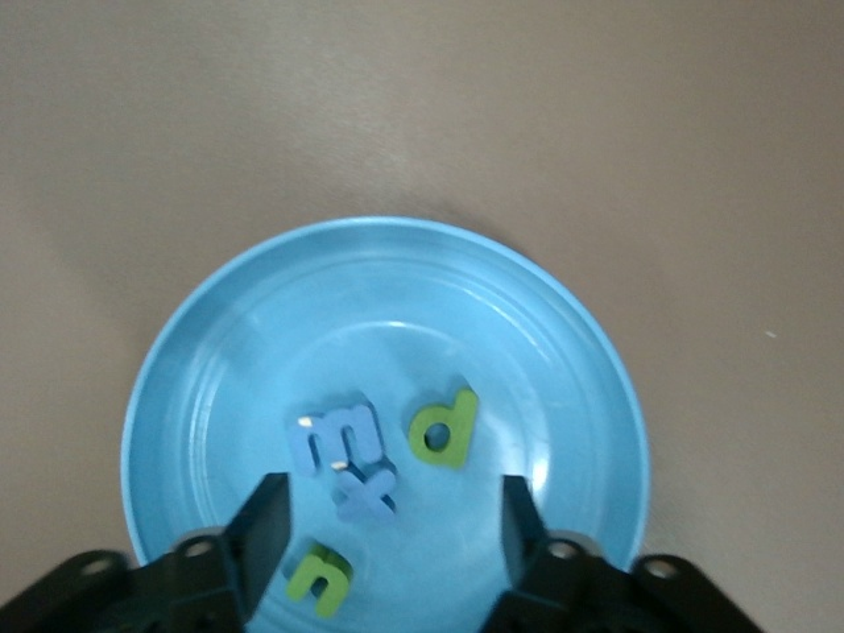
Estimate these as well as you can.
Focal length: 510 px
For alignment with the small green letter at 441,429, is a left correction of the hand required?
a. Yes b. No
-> b.
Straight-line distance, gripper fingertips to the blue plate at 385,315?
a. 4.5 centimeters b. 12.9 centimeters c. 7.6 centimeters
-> c.
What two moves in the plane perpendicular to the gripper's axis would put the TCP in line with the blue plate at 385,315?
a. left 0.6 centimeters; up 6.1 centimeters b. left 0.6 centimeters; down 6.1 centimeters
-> a.
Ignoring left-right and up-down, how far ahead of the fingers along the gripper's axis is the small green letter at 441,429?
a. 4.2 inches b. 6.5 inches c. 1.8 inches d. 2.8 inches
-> c.
